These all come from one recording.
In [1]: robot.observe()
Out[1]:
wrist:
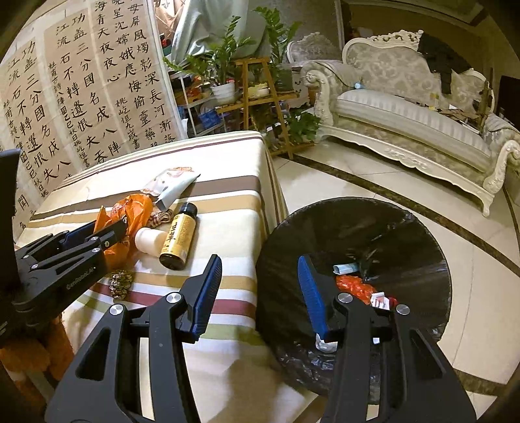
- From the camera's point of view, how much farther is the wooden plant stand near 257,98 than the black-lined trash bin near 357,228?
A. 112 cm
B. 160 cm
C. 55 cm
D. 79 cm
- D
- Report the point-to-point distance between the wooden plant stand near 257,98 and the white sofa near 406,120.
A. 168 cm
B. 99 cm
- B
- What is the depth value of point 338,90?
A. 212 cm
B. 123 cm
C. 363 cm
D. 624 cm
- B
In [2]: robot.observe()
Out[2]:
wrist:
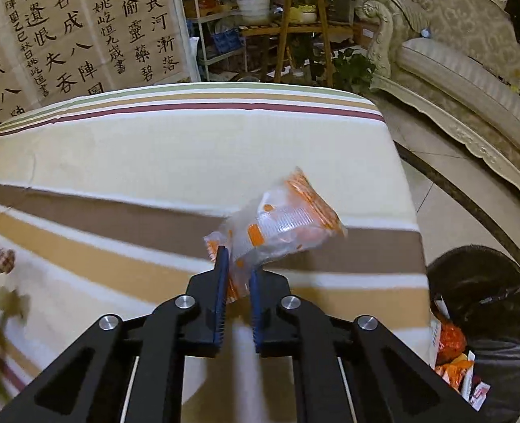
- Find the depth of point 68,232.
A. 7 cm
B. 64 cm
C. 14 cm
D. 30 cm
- C
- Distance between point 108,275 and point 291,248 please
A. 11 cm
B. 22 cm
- A
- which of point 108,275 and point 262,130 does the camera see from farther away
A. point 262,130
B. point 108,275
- A
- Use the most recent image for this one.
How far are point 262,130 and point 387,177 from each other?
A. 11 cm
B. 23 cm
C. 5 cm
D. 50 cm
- A
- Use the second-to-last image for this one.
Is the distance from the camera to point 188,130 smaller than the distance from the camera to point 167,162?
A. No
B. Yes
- A
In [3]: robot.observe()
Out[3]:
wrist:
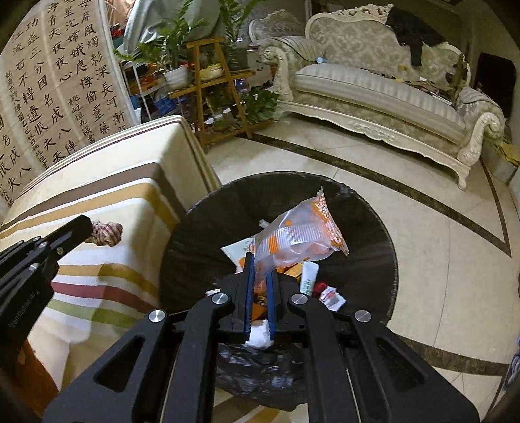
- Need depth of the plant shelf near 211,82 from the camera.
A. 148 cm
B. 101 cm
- B
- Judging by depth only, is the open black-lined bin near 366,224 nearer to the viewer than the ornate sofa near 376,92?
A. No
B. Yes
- B
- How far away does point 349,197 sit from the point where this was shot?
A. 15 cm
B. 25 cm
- B
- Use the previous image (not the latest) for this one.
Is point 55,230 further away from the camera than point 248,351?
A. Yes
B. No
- A
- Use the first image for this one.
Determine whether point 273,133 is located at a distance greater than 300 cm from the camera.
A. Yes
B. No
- B
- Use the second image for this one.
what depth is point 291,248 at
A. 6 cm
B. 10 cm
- B
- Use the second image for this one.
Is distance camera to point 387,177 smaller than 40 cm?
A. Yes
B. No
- A
